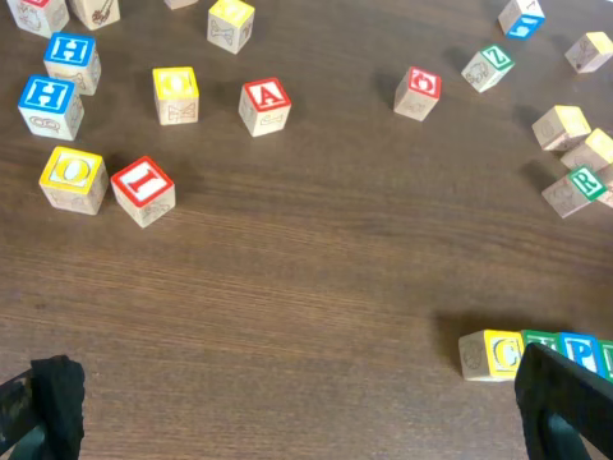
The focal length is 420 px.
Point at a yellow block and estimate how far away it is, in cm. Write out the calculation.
Position in the image: (72, 168)
Opposite edges: (47, 164), (94, 176)
Apparent size = √((94 − 47)² + (176 − 164)²) = 49 px
Actual size ≈ 3.0 cm
Distance = focal length × actual size / apparent size = 420 × 3.0 / 49 = 25.7 cm
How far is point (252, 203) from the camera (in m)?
0.316
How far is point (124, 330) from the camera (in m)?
0.258
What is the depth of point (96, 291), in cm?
26.4
